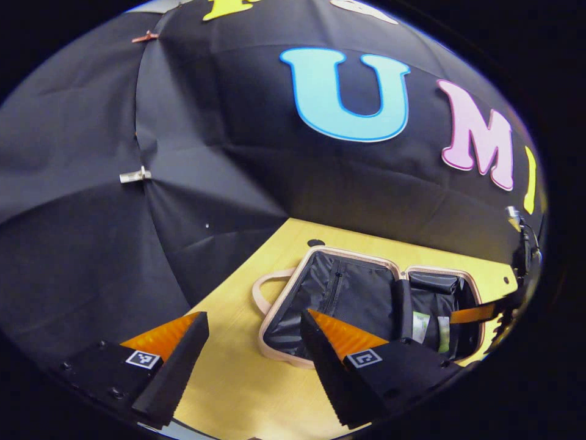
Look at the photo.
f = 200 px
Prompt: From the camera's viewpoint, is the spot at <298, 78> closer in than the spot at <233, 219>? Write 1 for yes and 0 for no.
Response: 1

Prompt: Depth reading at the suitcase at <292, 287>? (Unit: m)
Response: 0.352 m.

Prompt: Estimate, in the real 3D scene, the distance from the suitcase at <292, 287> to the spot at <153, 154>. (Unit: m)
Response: 0.533 m.

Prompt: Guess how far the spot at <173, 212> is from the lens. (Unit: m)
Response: 0.512 m.

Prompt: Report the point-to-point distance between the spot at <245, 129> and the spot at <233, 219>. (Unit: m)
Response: 0.343 m.

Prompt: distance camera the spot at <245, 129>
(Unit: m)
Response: 0.500 m.

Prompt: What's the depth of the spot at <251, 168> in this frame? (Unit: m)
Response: 0.586 m.

